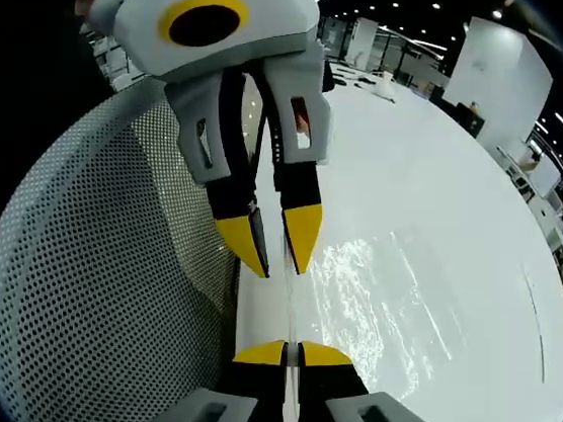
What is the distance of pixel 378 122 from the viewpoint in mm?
489

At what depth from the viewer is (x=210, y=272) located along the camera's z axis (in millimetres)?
171

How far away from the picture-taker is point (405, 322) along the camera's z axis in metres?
0.16

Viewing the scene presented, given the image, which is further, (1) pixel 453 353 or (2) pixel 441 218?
(2) pixel 441 218

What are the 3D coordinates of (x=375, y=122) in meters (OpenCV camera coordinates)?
(0.236, -0.236, 0.483)

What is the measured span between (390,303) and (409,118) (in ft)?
2.30

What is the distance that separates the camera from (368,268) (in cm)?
20.0

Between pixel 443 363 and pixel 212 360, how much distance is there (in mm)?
226

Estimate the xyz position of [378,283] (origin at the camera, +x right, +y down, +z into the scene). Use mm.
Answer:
(97, 71, 189)

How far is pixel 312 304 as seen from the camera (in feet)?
0.56

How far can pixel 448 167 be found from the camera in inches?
16.22

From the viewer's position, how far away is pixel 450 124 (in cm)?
82.1

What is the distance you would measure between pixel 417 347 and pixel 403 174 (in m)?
0.29

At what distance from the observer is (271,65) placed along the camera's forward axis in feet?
0.28

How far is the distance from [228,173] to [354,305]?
15.5cm

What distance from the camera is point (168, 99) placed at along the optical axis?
9.1cm

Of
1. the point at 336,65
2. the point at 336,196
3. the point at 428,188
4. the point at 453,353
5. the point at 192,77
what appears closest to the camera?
the point at 192,77

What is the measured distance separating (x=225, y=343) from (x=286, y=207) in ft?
0.40

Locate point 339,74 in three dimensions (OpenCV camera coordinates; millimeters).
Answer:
(285, -720, 913)

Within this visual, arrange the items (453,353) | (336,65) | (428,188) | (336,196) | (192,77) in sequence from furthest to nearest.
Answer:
(336,65) > (428,188) > (336,196) > (453,353) > (192,77)

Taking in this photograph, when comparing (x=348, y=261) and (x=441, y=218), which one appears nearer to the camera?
(x=348, y=261)

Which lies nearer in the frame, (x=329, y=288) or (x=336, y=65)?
(x=329, y=288)

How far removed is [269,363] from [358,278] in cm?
14.6
